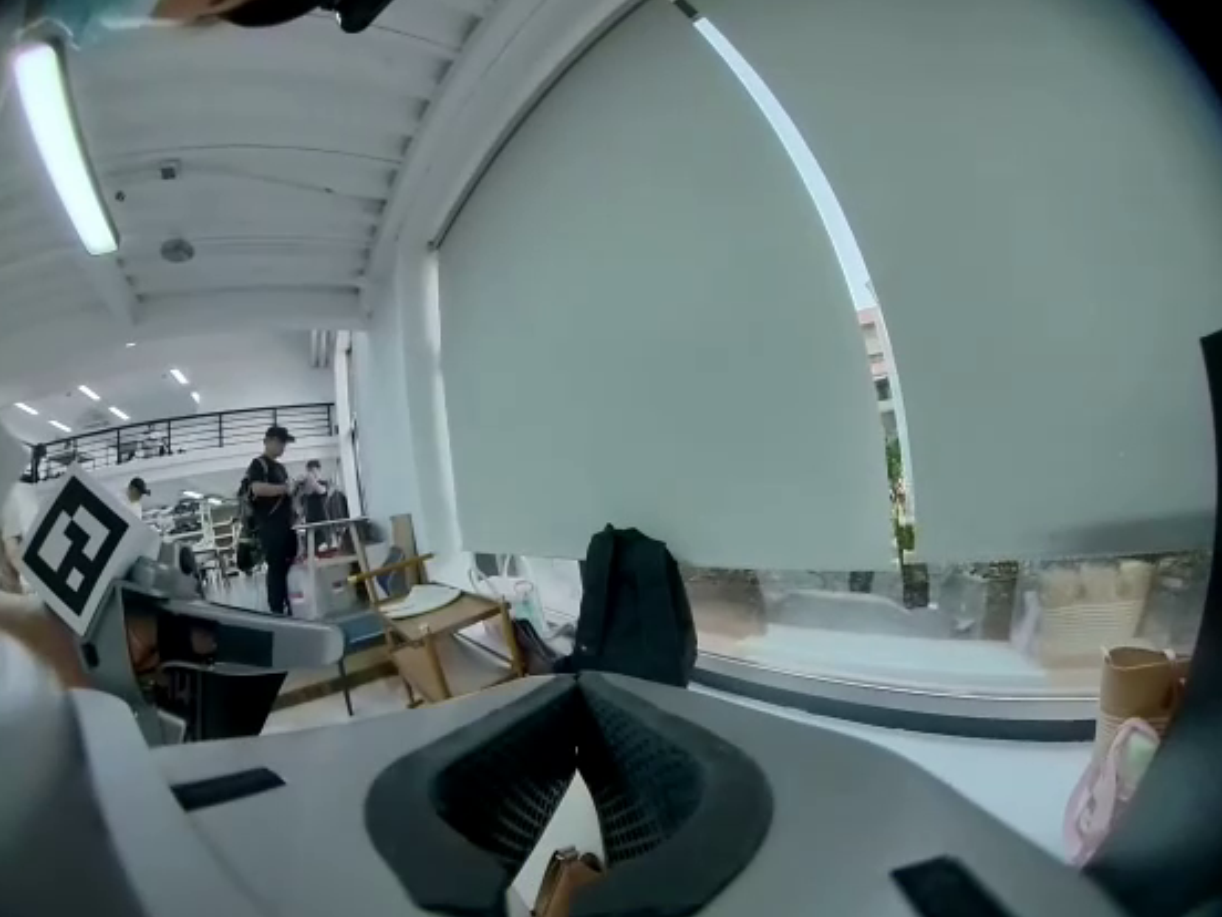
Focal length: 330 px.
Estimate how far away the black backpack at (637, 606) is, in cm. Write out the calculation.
True size ≈ 27.6 cm
Opposite edges: (583, 597), (692, 616)
Size in the image = √((692 − 583)² + (616 − 597)²) = 111 px
Distance = focal length × true size ÷ size in the image = 330 × 27.6 ÷ 111 = 82.1 cm
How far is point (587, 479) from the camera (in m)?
0.959
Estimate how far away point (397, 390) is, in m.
1.656
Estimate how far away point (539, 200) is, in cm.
90.2
